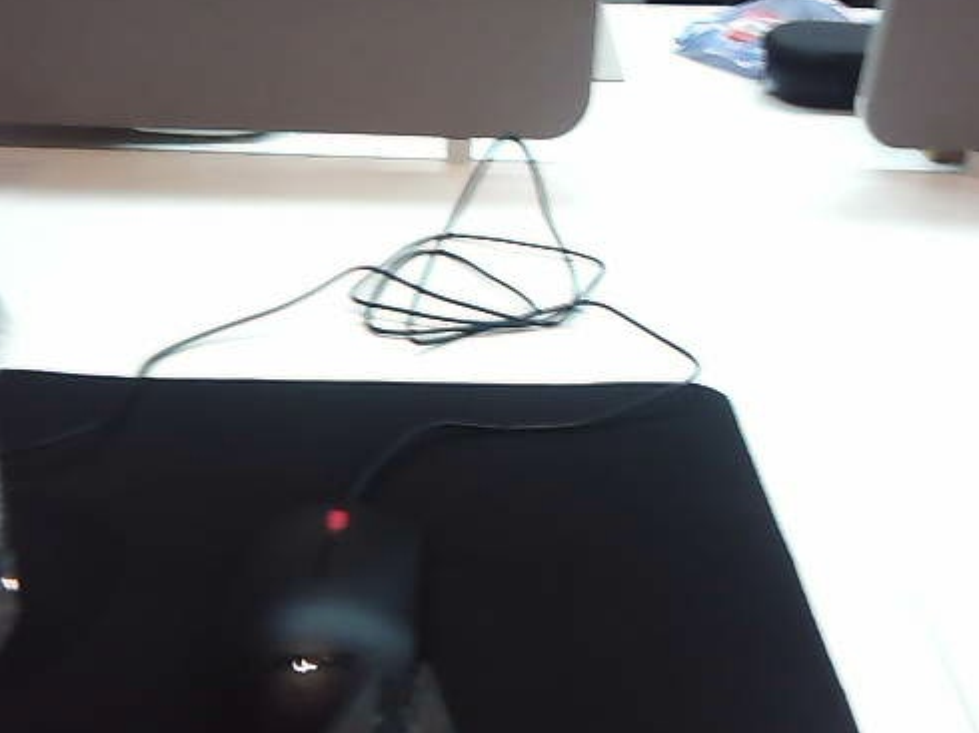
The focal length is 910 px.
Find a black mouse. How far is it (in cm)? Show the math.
Location: (324, 618)
Edge pixels: (231, 634), (416, 638)
Span in the image = √((416 − 231)² + (638 − 634)²) = 185 px
Physical span ≈ 5.3 cm
Distance from the camera = focal length × physical span / span in the image = 910 × 5.3 / 185 = 26.1 cm
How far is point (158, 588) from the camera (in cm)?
30.8
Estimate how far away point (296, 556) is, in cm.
28.8
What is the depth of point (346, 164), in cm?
70.9
